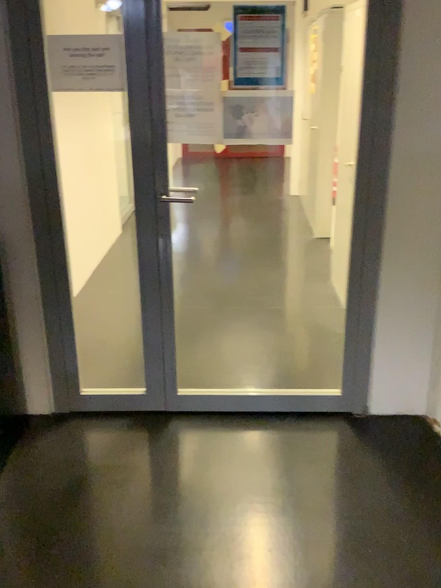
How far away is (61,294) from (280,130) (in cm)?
120

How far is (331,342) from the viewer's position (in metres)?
3.83

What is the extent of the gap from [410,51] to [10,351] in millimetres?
2136

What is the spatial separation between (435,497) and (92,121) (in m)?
3.40

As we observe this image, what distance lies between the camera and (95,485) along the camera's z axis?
255cm

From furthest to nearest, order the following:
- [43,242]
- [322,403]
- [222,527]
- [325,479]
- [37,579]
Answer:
[322,403]
[43,242]
[325,479]
[222,527]
[37,579]

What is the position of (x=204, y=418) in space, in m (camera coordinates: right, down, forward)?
(-0.08, 0.59, 3.07)

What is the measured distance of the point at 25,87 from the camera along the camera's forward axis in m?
2.60

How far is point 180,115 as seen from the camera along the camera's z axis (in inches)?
105

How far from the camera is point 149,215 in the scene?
108 inches

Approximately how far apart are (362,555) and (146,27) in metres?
2.09

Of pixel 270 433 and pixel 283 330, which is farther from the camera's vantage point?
pixel 283 330

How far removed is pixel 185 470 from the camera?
8.68 feet

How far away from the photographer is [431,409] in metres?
2.94

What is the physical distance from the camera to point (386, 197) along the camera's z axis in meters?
2.68

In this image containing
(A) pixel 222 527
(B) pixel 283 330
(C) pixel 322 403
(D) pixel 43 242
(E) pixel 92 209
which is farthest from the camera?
(E) pixel 92 209

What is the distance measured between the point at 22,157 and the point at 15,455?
4.07ft

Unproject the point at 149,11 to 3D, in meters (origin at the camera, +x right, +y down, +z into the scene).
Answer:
(-0.27, -1.08, 2.51)

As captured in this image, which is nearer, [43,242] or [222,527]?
[222,527]

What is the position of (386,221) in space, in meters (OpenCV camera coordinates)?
(0.70, -0.31, 2.72)

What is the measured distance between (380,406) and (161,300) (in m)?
1.14

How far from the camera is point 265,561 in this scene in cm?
214
